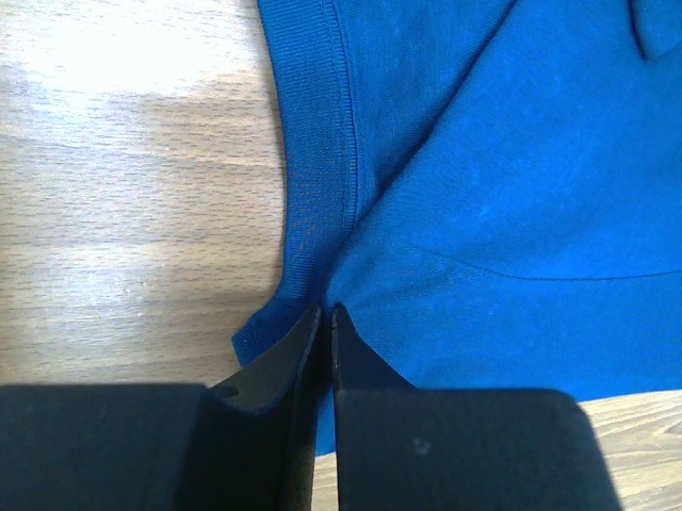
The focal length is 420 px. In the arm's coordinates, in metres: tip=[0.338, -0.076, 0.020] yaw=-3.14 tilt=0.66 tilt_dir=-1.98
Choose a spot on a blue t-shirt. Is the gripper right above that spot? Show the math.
Blue t-shirt: at (484, 149)
Going straight down, the gripper lands at: (321, 307)
Offset right in the image: about 0.058 m
Offset up in the image: about 0.056 m
Image right, in the arm's axes = (cos(yaw), sin(yaw)) = (cos(-3.14), sin(-3.14)) = (-1.000, -0.002)
Image up, in the arm's axes = (-sin(yaw), cos(yaw)) = (0.002, -1.000)
Move = offset right * image right + offset up * image up = 0.058 * (-1.000, -0.002) + 0.056 * (0.002, -1.000) = (-0.058, -0.056) m
Goal = tip + move = (0.338, -0.076) + (-0.058, -0.056) = (0.280, -0.132) m
Length of the move = sqrt((-0.058)^2 + (-0.056)^2) = 0.081 m
Lined up (within 0.02 m)? 0.081 >= 0.02, so no
